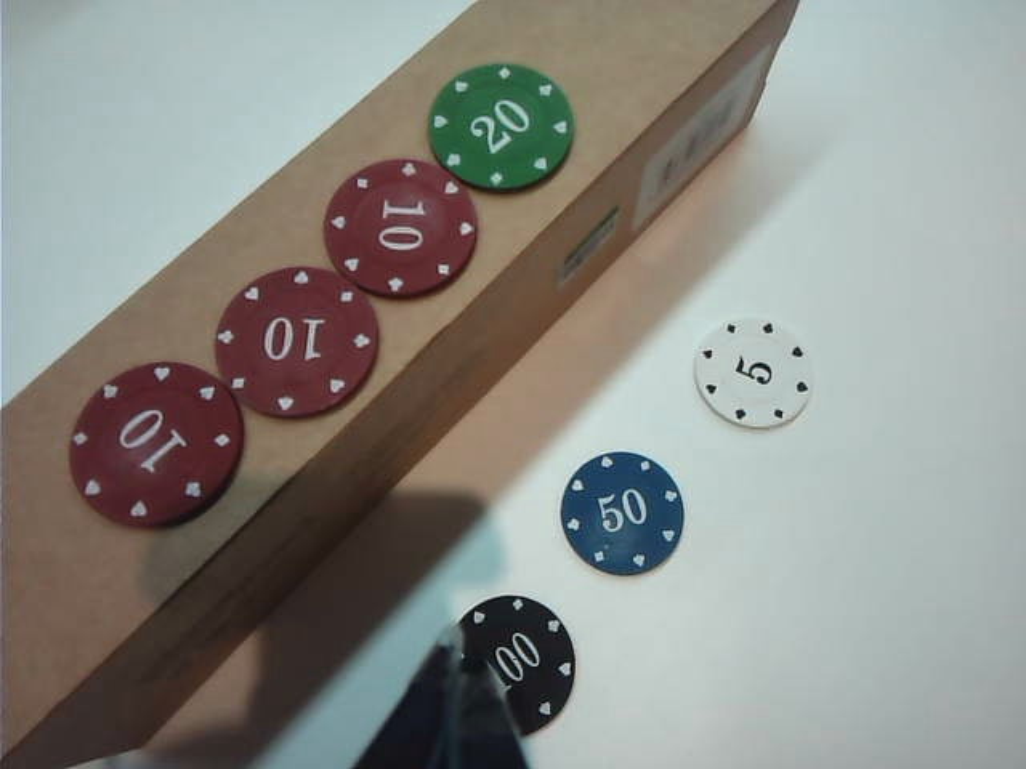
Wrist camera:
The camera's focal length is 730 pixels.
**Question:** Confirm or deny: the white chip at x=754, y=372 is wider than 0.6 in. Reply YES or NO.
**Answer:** YES

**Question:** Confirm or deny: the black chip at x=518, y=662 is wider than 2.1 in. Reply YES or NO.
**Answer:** NO

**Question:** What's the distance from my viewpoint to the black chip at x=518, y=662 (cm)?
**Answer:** I'd estimate 21.6 cm.

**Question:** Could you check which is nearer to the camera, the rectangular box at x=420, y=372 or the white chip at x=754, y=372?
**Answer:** I'd say the rectangular box.

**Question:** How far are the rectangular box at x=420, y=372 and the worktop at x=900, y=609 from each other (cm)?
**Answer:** That's roughly 16.2 cm.

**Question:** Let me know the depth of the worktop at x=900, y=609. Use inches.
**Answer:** Approximately 8.7 in.

